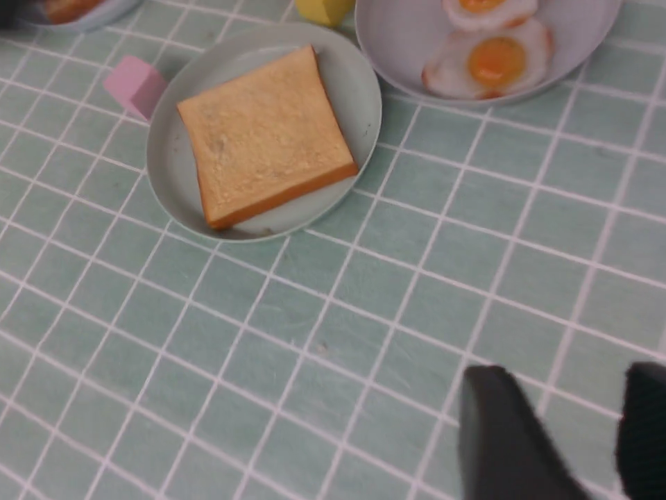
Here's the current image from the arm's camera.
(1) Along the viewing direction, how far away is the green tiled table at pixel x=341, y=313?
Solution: 16.5in
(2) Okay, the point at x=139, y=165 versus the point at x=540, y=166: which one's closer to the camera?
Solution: The point at x=540, y=166
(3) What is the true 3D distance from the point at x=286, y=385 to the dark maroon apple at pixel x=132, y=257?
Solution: I can't see the dark maroon apple here.
